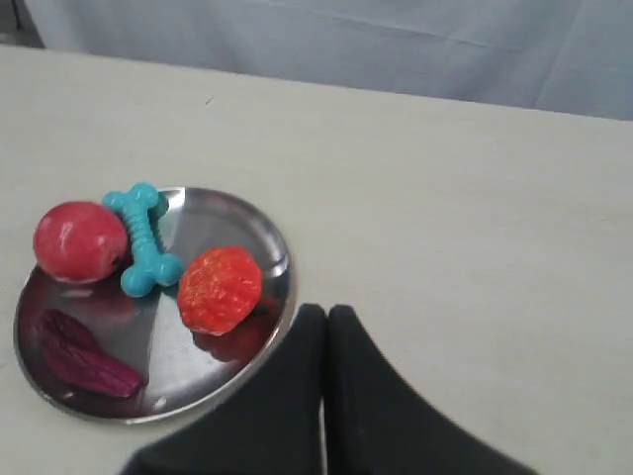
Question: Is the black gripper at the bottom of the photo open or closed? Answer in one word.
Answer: Closed

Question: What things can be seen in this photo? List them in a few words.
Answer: Metal plate, turquoise bone, two red round objects, dark pink object, table, black gripper

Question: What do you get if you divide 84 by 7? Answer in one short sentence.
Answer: 84 divided by 7 is 12.

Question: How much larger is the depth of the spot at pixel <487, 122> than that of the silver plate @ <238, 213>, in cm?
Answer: 10.2 cm

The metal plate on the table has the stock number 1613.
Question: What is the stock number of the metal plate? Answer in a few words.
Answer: Stock number 1613

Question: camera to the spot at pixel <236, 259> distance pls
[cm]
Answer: 42.9 cm

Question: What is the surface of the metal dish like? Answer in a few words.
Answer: Shiny and reflective

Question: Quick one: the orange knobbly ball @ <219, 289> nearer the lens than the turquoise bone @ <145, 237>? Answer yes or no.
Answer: yes

